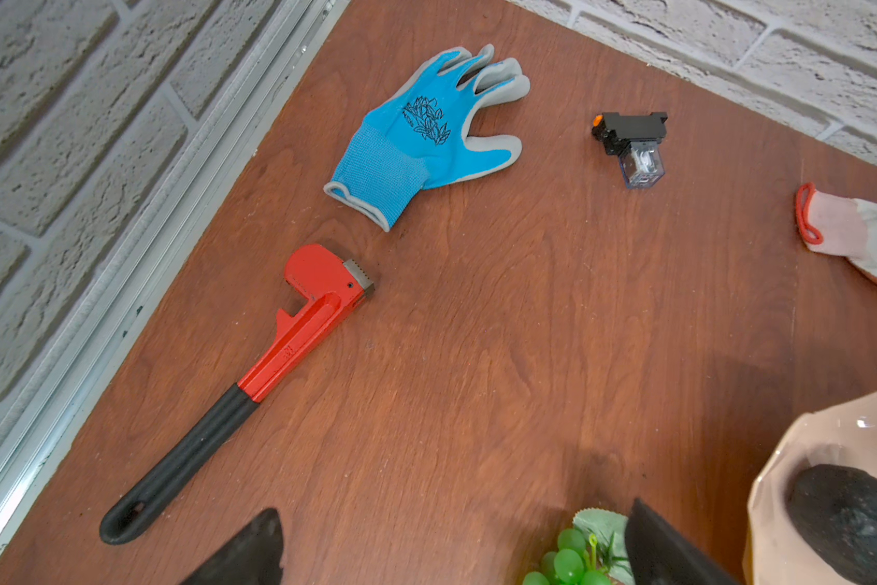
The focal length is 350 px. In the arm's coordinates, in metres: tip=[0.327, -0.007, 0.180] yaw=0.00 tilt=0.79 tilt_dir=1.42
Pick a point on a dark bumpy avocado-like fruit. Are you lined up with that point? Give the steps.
Dark bumpy avocado-like fruit: pixel (853, 516)
Spot straight below the gripper: (423, 466)
Offset right in the image ≈ 0.279 m
Offset up in the image ≈ -0.029 m
Image right, in the arm's axes = (cos(yaw), sin(yaw)) = (cos(0.00), sin(0.00)) = (1.000, 0.000)
Image up, in the arm's axes = (-sin(yaw), cos(yaw)) = (0.000, 1.000)
Move = offset right × image right + offset up × image up = 0.279 × (1.000, 0.000) + (-0.029) × (0.000, 1.000) = (0.279, -0.029) m
New position = tip + move = (0.327, -0.007) + (0.279, -0.029) = (0.606, -0.036) m
Distance to move = √(0.279² + (-0.029)²) = 0.281 m
Lined up (within 0.02 m)? 0.281 ≥ 0.02, so no
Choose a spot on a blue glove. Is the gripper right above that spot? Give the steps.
Blue glove: pixel (411, 152)
Spot straight below the gripper: (423, 466)
Offset right in the image ≈ -0.019 m
Offset up in the image ≈ 0.247 m
Image right, in the arm's axes = (cos(yaw), sin(yaw)) = (cos(0.00), sin(0.00)) = (1.000, 0.000)
Image up, in the arm's axes = (-sin(yaw), cos(yaw)) = (0.000, 1.000)
Move = offset right × image right + offset up × image up = -0.019 × (1.000, 0.000) + 0.247 × (0.000, 1.000) = (-0.019, 0.247) m
New position = tip + move = (0.327, -0.007) + (-0.019, 0.247) = (0.308, 0.240) m
Distance to move = √((-0.019)² + 0.247²) = 0.248 m
Lined up (within 0.02 m)? 0.248 ≥ 0.02, so no
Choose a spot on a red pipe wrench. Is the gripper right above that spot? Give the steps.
Red pipe wrench: pixel (331, 281)
Spot straight below the gripper: (423, 466)
Offset right in the image ≈ -0.074 m
Offset up in the image ≈ 0.124 m
Image right, in the arm's axes = (cos(yaw), sin(yaw)) = (cos(0.00), sin(0.00)) = (1.000, 0.000)
Image up, in the arm's axes = (-sin(yaw), cos(yaw)) = (0.000, 1.000)
Move = offset right × image right + offset up × image up = -0.074 × (1.000, 0.000) + 0.124 × (0.000, 1.000) = (-0.074, 0.124) m
New position = tip + move = (0.327, -0.007) + (-0.074, 0.124) = (0.253, 0.117) m
Distance to move = √((-0.074)² + 0.124²) = 0.144 m
Lined up (within 0.02 m)? 0.144 ≥ 0.02, so no
